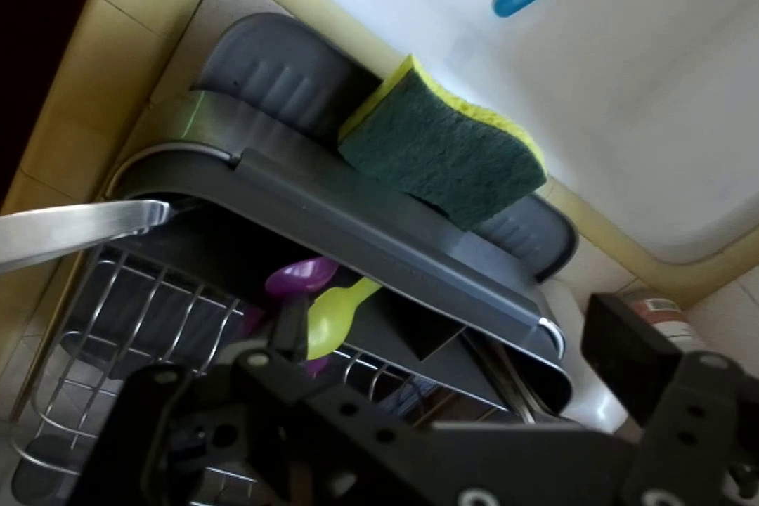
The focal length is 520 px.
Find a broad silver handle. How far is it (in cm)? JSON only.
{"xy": [27, 241], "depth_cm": 20.3}
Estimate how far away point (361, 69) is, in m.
0.303
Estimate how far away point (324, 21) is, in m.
0.338
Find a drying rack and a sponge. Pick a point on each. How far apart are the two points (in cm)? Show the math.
Drying rack: pixel (328, 211), depth ≈ 27.6 cm
Sponge: pixel (440, 148), depth ≈ 31.1 cm
Gap in the image plane ≈ 7.8 cm
Depth gap = 31.1 − 27.6 = 3.5 cm
Distance = √(gap in the image plane² + depth gap²) = √(7.8² + 3.5²) = 8.5 cm
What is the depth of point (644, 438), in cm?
8.4
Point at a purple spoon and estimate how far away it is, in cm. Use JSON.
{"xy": [303, 276], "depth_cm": 25.3}
